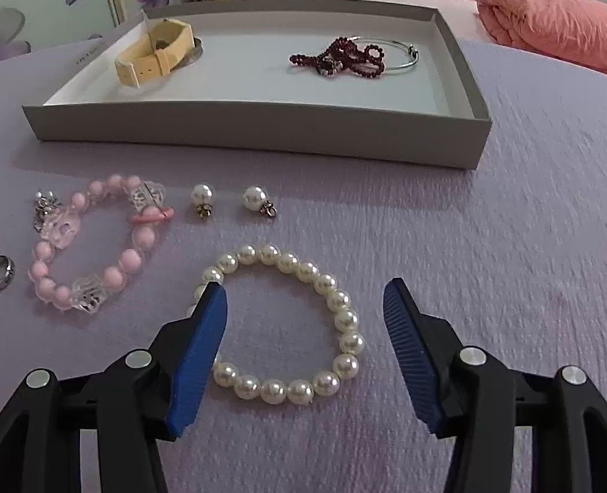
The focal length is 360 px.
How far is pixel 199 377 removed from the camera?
0.288ft

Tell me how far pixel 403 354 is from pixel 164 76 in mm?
282

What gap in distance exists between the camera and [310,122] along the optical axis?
0.579 feet

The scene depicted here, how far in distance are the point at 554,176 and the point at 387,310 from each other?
156mm

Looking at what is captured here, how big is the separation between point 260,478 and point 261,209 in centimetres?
11.9

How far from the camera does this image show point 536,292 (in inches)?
5.55

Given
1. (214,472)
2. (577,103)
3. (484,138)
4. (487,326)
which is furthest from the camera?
(577,103)

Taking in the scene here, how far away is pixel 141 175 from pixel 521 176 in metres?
0.23

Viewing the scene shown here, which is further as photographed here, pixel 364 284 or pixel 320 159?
pixel 320 159

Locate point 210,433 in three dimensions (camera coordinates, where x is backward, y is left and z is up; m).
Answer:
(-0.116, 0.034, -0.070)

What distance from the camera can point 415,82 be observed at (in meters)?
0.24

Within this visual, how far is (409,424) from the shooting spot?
0.12 meters

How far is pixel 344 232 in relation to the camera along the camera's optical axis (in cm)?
16.7

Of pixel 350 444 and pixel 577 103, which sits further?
pixel 577 103

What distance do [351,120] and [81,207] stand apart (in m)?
0.16

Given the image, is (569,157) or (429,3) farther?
(429,3)

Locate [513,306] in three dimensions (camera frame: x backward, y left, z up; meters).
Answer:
(-0.139, -0.092, -0.030)

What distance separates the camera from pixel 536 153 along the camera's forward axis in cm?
19.6

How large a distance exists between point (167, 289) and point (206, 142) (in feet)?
0.31

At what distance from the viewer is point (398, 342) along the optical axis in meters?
0.11

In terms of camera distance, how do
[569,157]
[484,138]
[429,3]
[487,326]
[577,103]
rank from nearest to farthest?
[487,326]
[484,138]
[569,157]
[577,103]
[429,3]

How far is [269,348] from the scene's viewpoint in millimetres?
136

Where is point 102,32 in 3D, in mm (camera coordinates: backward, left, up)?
(-1110, 837, 845)
